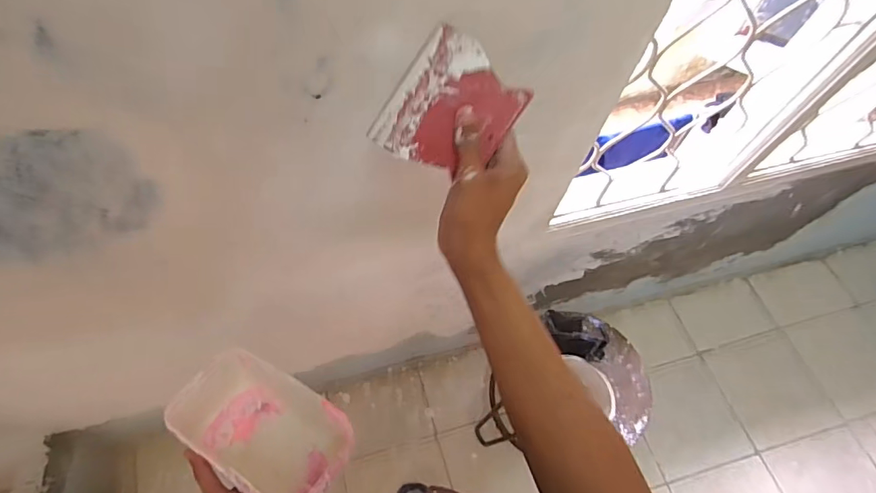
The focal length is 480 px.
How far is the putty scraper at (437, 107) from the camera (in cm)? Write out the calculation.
Opposite edges: (478, 41), (398, 158)
Real size: about 12.9 cm
Size in the image = sqrt((478 - 398)^2 + (158 - 41)^2) = 142 px
Depth = focal length * real size / size in the image = 480 * 12.9 / 142 = 43.6 cm
